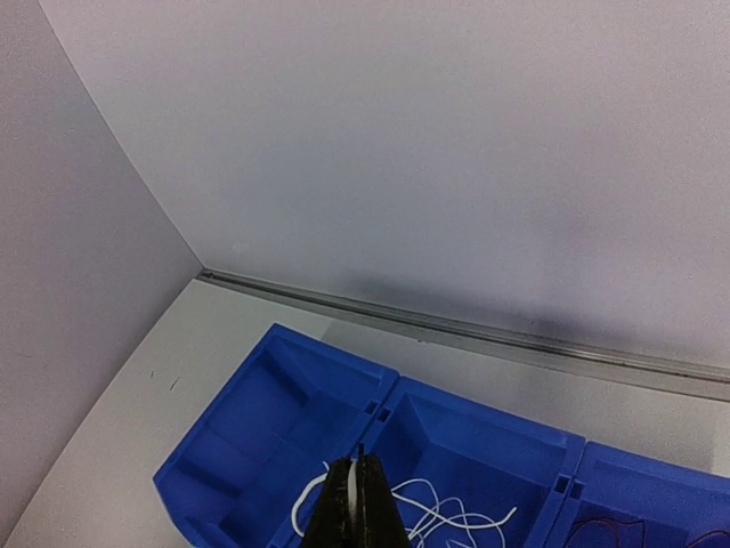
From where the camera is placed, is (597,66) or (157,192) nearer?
(597,66)

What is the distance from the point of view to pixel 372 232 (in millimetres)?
437

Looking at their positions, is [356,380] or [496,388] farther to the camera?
[496,388]

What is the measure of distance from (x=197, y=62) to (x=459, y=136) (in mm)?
288

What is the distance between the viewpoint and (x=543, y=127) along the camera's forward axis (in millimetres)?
254

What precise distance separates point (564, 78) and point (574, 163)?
0.069 metres

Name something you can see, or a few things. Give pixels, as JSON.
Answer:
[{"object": "white cable", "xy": [353, 484]}]

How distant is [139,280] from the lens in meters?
0.639

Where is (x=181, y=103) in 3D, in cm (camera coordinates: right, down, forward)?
(-21.5, -21.1, 41.8)

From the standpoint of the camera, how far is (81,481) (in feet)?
1.453

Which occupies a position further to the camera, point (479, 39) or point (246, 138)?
point (246, 138)

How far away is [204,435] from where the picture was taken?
33.3 cm

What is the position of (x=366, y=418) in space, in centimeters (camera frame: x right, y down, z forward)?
(0.7, 11.0, 28.7)

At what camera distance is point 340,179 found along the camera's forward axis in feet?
1.308

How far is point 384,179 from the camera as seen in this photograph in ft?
1.215

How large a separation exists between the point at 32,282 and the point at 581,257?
2.383 feet

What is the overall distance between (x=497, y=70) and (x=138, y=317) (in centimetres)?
68.4

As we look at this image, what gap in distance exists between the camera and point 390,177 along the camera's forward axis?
36.5 centimetres
